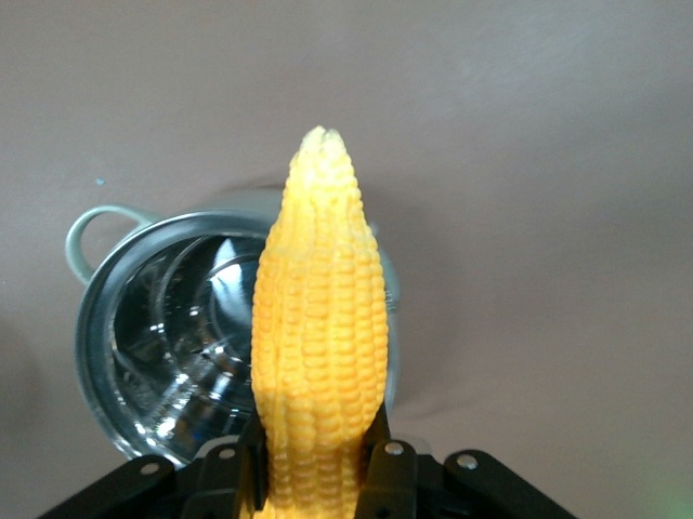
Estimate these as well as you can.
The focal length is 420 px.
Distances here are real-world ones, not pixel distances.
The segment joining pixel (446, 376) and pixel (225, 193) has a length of 0.29 m.
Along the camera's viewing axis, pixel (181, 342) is 0.38 m out.
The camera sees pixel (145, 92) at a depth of 0.38 m.
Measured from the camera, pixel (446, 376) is 0.45 m away.
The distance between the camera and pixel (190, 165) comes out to 0.40 m.
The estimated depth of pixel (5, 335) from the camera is 0.45 m.
